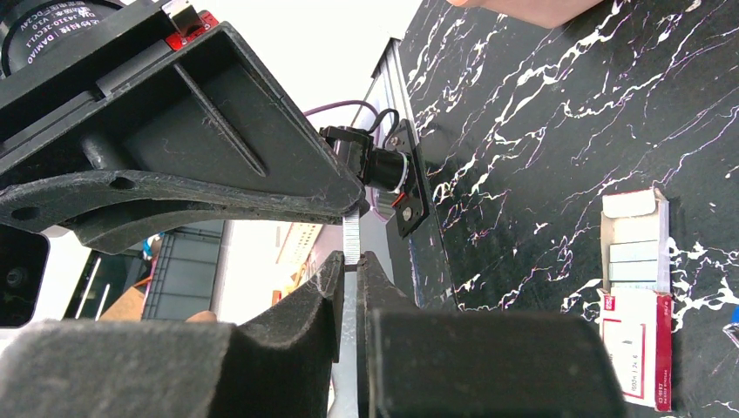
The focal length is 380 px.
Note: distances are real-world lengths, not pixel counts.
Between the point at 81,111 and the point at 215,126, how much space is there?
4.1 centimetres

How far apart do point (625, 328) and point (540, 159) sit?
167mm

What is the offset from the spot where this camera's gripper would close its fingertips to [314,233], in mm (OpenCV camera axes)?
(-140, 38, 847)

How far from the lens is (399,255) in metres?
0.564

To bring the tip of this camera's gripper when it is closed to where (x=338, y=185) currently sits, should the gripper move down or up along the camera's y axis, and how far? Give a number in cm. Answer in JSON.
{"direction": "up", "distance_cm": 2.7}

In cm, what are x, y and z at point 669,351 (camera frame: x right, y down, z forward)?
(17.8, 8.2, 22.2)

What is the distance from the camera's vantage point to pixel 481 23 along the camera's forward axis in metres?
0.478

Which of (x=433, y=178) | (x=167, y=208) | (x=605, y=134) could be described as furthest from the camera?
(x=433, y=178)

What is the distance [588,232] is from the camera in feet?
0.948

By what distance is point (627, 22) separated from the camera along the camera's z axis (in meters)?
0.292

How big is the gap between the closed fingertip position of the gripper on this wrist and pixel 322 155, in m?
0.041

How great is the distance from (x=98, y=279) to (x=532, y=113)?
2801 millimetres

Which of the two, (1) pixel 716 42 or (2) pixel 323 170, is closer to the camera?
(2) pixel 323 170

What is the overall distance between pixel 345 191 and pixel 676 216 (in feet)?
0.743

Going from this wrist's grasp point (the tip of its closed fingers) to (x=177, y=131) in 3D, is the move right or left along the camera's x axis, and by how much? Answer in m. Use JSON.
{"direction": "left", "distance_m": 0.062}

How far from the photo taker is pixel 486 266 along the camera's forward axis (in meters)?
0.385

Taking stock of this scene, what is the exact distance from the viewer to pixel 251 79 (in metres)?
0.143

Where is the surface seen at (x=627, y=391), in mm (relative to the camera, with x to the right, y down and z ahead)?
(21, 14, 30)

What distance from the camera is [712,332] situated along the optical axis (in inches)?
8.22

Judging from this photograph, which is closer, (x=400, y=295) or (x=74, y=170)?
(x=400, y=295)

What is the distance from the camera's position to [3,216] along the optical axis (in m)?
0.120

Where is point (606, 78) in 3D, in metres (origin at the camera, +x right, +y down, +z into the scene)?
(0.189, -0.107, 0.299)

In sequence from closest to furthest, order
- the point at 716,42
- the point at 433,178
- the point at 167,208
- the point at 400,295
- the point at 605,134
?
the point at 400,295, the point at 167,208, the point at 716,42, the point at 605,134, the point at 433,178

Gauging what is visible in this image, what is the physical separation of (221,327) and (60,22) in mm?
164

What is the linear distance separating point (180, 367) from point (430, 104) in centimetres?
56.9

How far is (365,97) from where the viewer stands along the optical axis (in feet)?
2.769

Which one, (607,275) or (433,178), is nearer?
(607,275)
